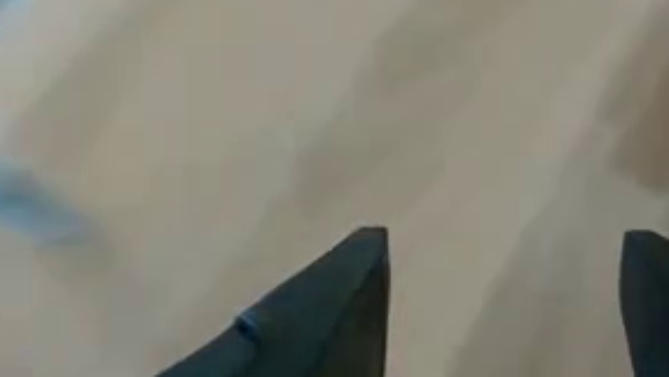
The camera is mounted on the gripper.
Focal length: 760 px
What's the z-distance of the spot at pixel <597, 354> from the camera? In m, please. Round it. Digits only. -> 0.38
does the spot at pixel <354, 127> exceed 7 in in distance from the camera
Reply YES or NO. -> YES
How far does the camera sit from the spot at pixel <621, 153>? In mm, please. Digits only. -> 405
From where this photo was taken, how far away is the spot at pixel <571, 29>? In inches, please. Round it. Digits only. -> 10
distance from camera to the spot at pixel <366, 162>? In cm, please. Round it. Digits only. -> 26
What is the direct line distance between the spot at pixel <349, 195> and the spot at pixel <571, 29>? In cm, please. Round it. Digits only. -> 10
